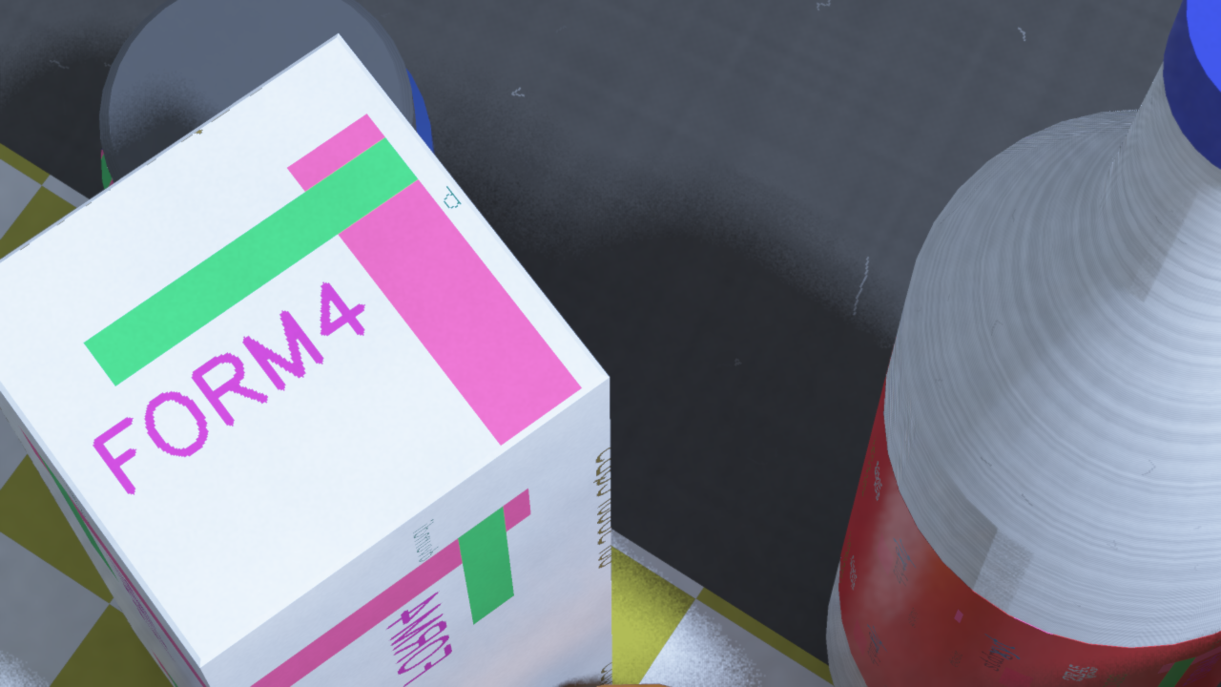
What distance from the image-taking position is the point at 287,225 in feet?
1.526

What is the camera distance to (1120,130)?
0.441m

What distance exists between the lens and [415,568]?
475 mm

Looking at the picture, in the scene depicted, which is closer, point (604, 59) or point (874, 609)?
point (874, 609)

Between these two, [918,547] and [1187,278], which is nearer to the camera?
[1187,278]

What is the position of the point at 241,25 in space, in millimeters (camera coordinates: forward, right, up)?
(572, -67, 57)

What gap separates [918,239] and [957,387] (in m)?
0.221

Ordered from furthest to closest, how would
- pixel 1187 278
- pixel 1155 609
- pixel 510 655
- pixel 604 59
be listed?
pixel 604 59, pixel 510 655, pixel 1155 609, pixel 1187 278

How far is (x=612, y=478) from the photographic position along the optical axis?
2.172 feet

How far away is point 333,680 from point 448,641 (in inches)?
1.29

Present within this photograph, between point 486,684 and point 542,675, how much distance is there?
0.026m

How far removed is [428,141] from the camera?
0.586 metres

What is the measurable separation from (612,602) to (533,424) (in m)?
0.203

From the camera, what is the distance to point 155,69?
1.868ft

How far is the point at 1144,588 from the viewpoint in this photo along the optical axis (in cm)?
46.3

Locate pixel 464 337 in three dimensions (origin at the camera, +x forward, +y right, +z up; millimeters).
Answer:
(459, -21, 1)

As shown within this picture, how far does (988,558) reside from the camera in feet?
1.576

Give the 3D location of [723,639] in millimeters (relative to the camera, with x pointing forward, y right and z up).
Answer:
(650, 23, -61)

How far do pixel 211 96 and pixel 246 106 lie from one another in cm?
9.8

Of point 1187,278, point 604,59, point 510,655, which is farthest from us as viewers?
point 604,59

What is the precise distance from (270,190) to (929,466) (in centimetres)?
10.7

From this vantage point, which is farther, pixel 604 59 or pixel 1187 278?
pixel 604 59

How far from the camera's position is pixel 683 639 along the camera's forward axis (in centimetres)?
65.0
